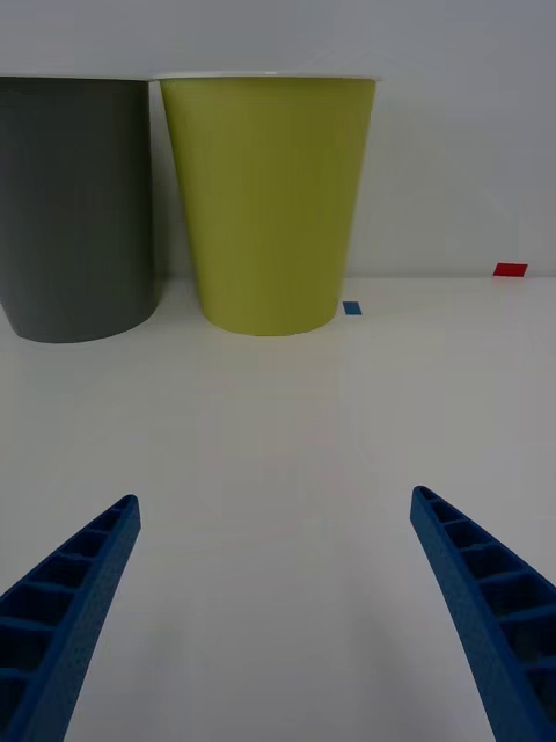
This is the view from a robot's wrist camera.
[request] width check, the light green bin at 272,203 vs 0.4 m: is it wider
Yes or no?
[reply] No
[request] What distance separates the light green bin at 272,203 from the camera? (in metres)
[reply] 0.391
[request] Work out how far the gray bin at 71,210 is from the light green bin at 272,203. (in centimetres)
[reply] 17.2
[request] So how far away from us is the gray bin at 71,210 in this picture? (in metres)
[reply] 0.385
